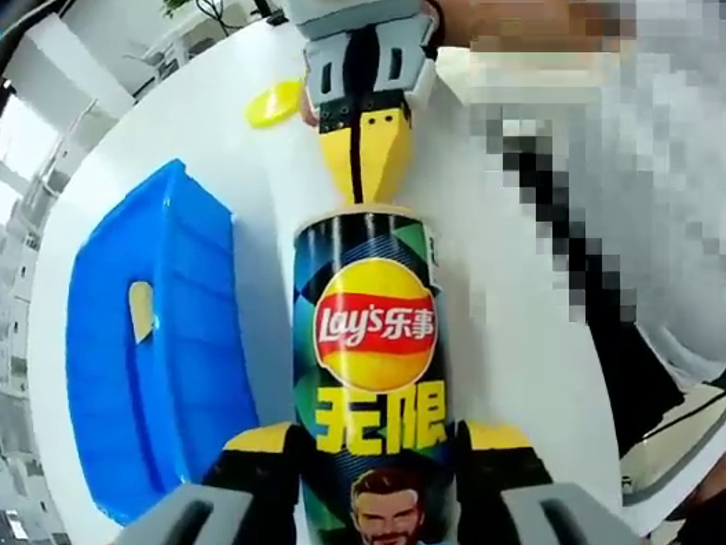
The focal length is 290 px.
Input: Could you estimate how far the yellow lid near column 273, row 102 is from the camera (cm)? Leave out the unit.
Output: 25.4
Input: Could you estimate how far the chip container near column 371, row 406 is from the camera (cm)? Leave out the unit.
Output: 8.3
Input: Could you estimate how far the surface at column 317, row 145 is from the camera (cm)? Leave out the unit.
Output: 21.9
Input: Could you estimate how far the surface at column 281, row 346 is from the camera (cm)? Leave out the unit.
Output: 17.1
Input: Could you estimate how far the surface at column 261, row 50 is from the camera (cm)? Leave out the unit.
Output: 34.0
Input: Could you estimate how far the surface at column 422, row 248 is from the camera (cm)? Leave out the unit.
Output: 10.9
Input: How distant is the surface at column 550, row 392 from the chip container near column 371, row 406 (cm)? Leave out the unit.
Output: 10.9
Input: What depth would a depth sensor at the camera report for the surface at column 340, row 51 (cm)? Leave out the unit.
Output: 14.5
